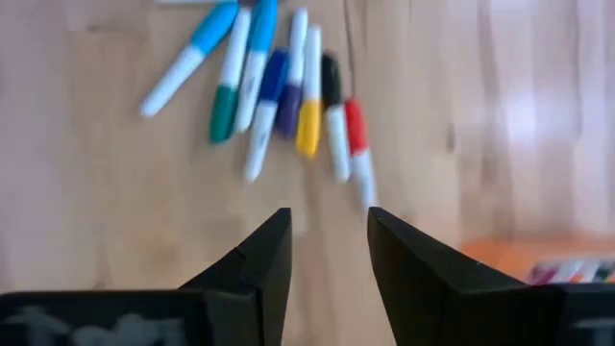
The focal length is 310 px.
what depth is the point at <262, 154> at Answer: 20.7 cm.
Is it the case that the point at <112, 54> lies farther from the camera than the point at <383, 169>? Answer yes or no. Answer: No.
please estimate depth for the point at <35, 252> Answer: 18.2 cm.
What's the depth to the point at <444, 323>? Answer: 6.1 cm.
Measured from the camera, is the point at <467, 193> farther than the point at <91, 141>? Answer yes or no. Answer: Yes.
